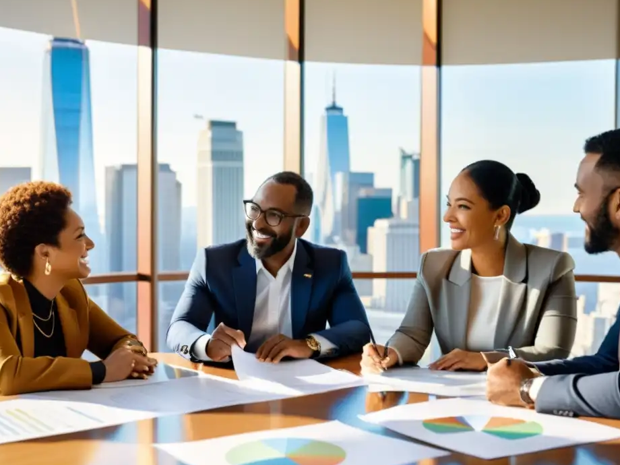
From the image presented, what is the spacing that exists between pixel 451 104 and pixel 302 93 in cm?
185

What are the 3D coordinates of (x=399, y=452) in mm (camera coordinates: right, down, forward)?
(174, 427, 1426)

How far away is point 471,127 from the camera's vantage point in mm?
6950

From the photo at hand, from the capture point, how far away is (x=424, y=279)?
2.73 metres

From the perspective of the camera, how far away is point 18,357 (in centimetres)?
196

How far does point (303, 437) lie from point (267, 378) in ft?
1.98

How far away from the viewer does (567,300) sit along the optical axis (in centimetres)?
254

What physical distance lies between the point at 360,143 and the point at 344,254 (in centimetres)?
436

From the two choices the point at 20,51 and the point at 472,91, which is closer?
the point at 20,51

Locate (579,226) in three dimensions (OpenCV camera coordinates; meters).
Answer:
(2.20, -0.05, 6.03)

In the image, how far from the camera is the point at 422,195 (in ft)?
18.4

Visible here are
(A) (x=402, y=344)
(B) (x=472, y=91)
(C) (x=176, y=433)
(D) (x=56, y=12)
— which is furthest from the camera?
(B) (x=472, y=91)

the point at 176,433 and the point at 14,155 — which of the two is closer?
the point at 176,433

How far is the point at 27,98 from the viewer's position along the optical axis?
18.2 ft

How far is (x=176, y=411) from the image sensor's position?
174cm

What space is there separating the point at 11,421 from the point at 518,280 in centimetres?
172

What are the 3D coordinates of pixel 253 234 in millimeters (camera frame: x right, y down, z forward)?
(-222, 7, 2898)

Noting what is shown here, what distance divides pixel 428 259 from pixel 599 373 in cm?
82

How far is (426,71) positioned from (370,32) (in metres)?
0.62

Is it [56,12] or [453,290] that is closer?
[453,290]

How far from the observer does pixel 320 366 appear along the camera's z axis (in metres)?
2.31

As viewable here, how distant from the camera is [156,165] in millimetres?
5259

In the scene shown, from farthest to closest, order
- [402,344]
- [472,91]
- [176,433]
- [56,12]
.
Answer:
[472,91], [56,12], [402,344], [176,433]
